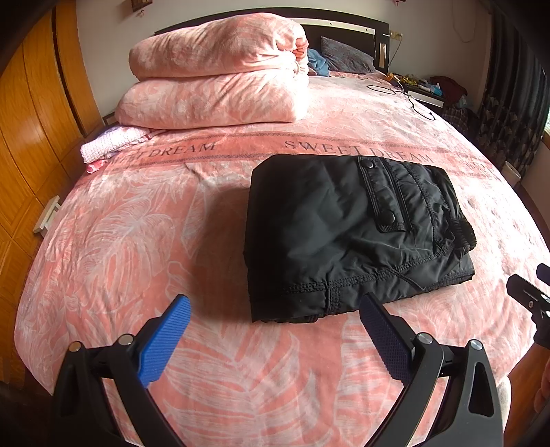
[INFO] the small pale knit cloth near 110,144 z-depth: 0.498m
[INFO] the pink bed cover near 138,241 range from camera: 0.308m
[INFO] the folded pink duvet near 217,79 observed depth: 0.469m
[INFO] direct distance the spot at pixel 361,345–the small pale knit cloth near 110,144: 0.826m
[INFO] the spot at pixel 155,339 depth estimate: 0.069m
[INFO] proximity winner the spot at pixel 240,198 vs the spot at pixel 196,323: the spot at pixel 196,323
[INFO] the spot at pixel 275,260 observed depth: 0.194m
